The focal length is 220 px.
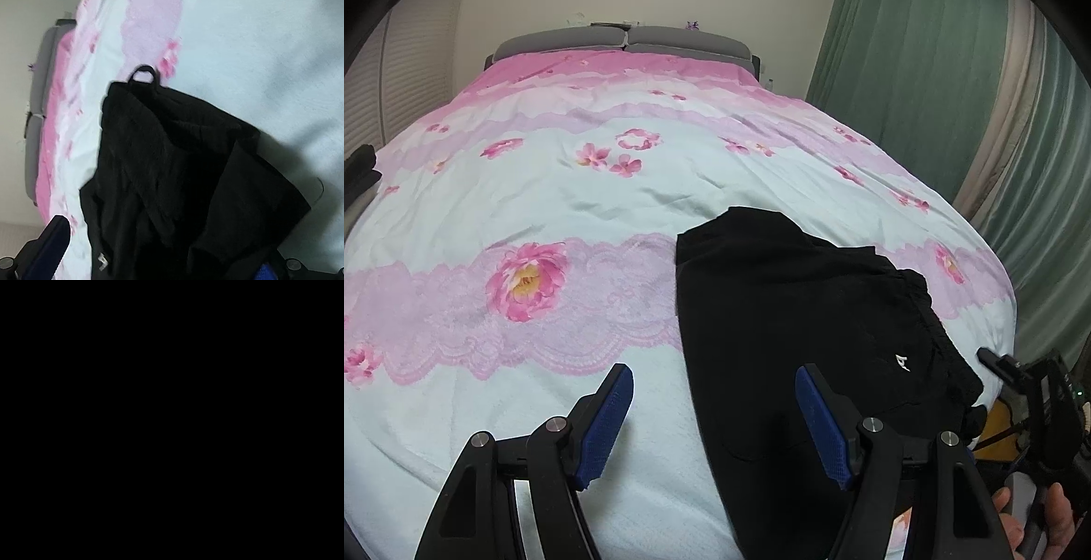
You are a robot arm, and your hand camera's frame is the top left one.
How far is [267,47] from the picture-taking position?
0.263 feet

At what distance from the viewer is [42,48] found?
5.750ft

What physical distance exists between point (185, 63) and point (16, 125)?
2479 millimetres

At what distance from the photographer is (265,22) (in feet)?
0.26

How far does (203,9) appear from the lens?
0.12 m

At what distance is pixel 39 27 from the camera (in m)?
1.82

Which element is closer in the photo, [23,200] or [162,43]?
[162,43]

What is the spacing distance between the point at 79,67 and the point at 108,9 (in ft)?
0.66

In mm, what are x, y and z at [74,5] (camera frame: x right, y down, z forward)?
(-1006, -1489, 1928)

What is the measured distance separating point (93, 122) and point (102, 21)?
18.1cm

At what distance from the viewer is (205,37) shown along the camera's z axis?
0.12 meters

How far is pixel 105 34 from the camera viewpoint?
298mm

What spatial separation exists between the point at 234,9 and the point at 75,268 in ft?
1.67

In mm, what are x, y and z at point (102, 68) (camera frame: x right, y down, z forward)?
(-99, -105, 301)

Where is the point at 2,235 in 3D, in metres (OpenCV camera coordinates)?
(-1.933, 1.077, 1.830)

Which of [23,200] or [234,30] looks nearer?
[234,30]

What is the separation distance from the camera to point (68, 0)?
1880 millimetres

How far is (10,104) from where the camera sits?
188.5 cm

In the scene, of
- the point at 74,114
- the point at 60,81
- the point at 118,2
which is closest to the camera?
the point at 118,2

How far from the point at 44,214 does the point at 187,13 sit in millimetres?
1841

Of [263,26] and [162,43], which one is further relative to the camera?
[162,43]

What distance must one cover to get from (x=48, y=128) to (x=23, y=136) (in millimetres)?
851

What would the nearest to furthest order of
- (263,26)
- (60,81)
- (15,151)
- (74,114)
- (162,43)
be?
(263,26) → (162,43) → (74,114) → (60,81) → (15,151)
